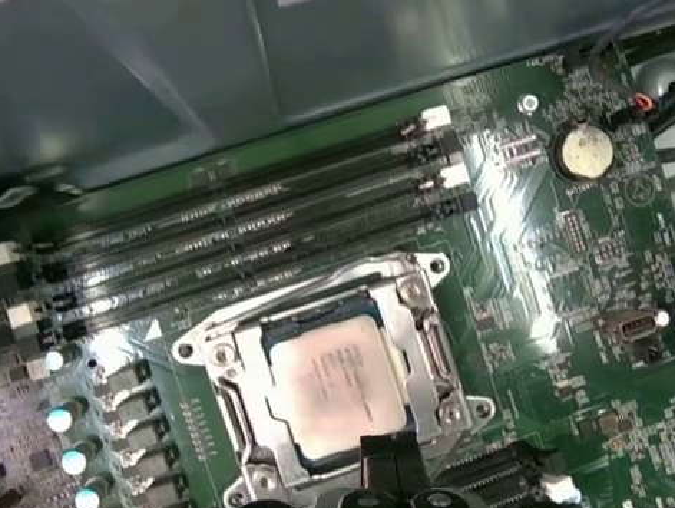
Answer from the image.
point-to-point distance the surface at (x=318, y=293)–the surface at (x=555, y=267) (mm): 89
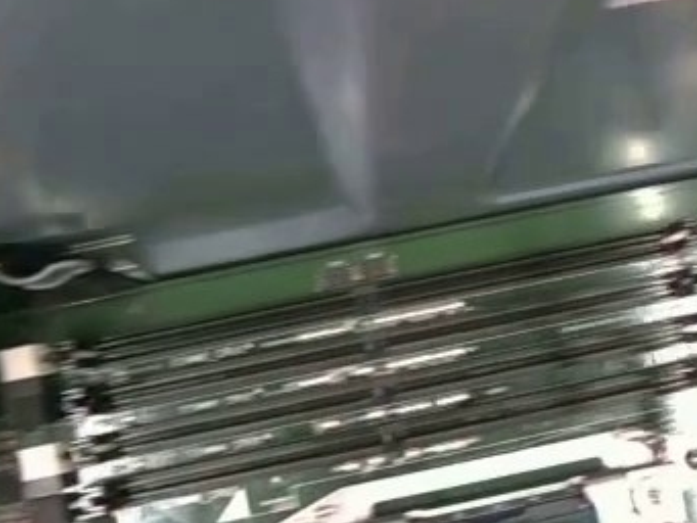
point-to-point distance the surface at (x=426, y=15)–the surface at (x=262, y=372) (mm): 114
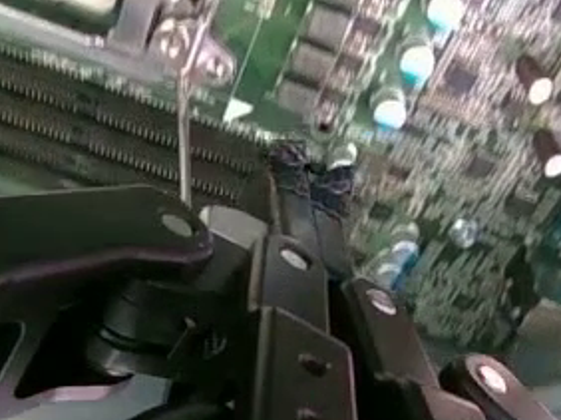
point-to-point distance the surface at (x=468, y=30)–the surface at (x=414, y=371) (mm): 111
